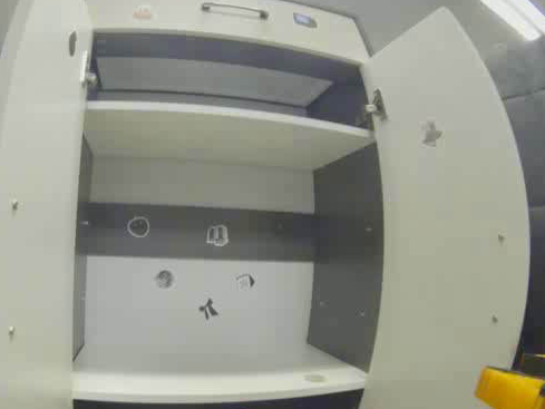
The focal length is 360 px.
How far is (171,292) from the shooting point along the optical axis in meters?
0.641

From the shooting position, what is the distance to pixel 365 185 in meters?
0.622

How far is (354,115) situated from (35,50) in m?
0.556

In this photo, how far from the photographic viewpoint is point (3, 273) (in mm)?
177

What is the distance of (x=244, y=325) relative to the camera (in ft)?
2.255

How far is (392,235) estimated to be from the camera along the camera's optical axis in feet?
1.773

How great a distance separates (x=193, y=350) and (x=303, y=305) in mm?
260

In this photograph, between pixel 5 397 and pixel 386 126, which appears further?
pixel 386 126

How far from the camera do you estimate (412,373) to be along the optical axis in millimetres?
423

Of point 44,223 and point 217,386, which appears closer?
point 44,223

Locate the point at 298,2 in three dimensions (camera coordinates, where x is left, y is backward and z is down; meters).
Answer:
(-0.102, -0.629, -0.462)

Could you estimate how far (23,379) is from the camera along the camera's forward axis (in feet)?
0.633

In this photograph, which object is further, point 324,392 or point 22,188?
point 324,392

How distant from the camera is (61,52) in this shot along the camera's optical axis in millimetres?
314

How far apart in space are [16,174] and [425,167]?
19.43 inches

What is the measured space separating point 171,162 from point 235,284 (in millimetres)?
309

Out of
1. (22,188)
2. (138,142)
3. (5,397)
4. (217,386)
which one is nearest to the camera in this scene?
(5,397)

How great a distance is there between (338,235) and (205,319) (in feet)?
1.043

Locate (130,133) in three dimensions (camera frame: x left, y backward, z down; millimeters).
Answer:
(230, -560, -143)

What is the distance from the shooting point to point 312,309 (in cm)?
72.4

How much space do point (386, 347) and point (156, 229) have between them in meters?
0.479

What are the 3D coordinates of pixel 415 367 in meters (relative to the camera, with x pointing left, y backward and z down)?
(-0.222, -0.424, 0.232)

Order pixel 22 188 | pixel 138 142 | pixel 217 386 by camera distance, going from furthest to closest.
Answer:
pixel 138 142 > pixel 217 386 > pixel 22 188
